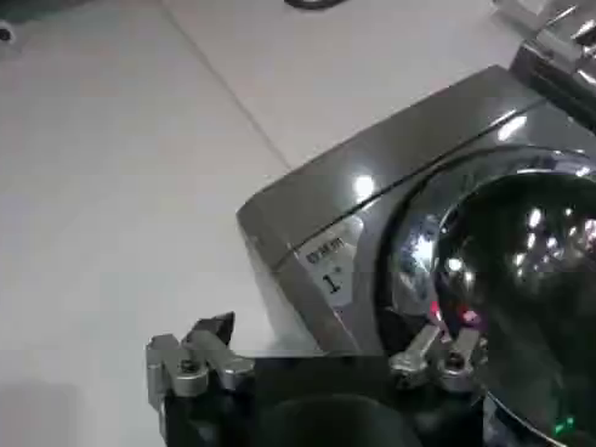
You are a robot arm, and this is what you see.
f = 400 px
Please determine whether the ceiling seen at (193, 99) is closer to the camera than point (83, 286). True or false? I don't see the ceiling anywhere in the frame.
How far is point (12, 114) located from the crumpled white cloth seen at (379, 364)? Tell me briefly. I can't answer that: there isn't a crumpled white cloth in the photo.
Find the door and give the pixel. (561, 279)
